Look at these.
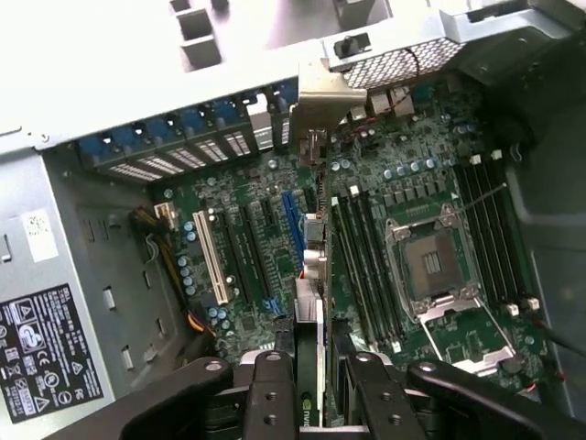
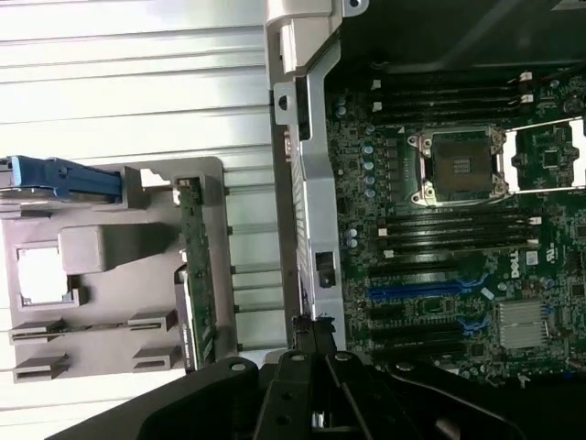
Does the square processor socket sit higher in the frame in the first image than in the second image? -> no
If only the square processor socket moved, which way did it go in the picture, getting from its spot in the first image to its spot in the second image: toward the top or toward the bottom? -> toward the top
